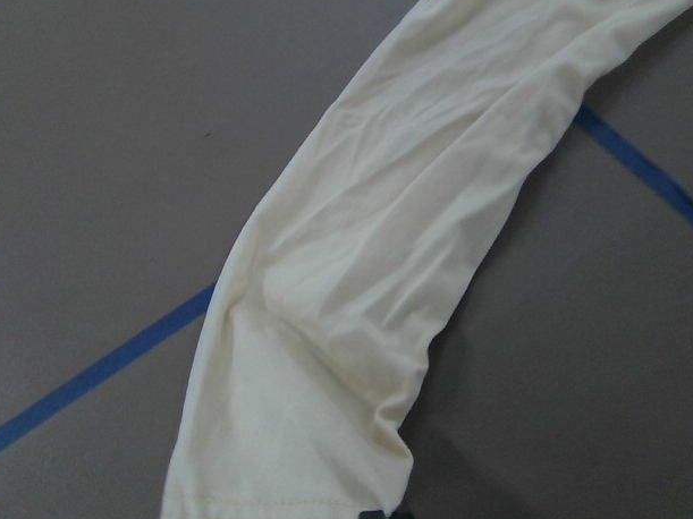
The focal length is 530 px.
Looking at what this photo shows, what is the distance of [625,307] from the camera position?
7.89 inches

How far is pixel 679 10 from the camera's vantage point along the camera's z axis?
9.82 inches

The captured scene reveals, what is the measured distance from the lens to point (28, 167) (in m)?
0.28

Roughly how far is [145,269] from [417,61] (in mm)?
165

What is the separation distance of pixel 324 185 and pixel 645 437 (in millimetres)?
161

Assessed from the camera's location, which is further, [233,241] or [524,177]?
[233,241]

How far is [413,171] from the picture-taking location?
23.7cm

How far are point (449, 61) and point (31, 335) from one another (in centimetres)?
23.6

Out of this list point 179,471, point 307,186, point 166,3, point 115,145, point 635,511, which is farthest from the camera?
point 166,3

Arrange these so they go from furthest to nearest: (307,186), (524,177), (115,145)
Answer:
(115,145)
(307,186)
(524,177)

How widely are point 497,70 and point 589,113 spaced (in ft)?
0.15

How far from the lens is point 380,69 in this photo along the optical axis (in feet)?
0.86

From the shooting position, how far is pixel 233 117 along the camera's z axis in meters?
0.27

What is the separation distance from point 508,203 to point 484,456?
10.0 centimetres

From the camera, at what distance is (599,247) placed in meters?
0.21

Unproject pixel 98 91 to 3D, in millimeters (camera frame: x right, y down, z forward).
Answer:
(-140, -95, 297)

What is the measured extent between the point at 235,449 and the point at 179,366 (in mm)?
45

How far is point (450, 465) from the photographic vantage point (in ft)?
0.62

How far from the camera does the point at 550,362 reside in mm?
197

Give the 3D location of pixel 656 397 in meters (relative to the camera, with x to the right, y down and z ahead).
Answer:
(0.110, 0.049, 0.187)

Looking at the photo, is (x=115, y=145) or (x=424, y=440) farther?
(x=115, y=145)

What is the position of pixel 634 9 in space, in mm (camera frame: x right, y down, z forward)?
(138, -120, 251)

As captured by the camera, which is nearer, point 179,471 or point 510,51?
point 179,471
